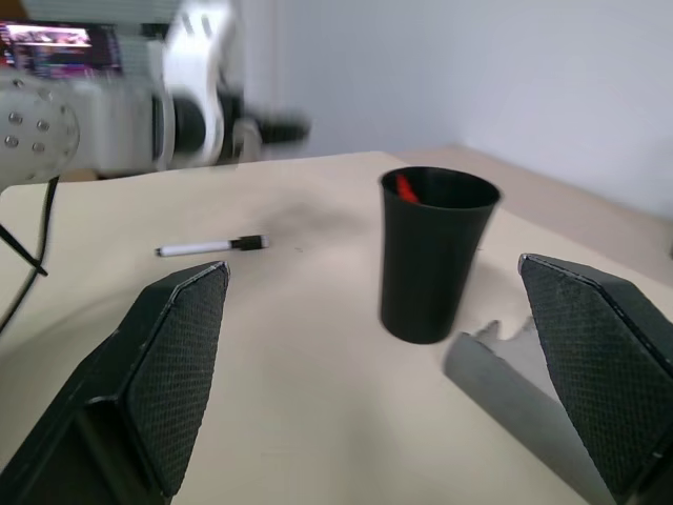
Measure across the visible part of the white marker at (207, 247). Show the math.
Physical size ≈ 10.6 cm
Edges: (155, 253), (267, 241)
Size in pixels = √((267 - 155)² + (253 - 241)²) = 113 px
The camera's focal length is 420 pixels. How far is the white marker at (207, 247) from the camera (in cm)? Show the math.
Distance from the camera = focal length × physical size / size in pixels = 420 × 10.6 / 113 = 39.4 cm
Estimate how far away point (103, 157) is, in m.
0.247
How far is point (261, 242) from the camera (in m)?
0.410
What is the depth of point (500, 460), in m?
0.229
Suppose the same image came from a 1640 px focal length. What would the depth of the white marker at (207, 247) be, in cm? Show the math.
Distance from the camera = focal length × physical size / size in pixels = 1640 × 10.6 / 113 = 153.8 cm
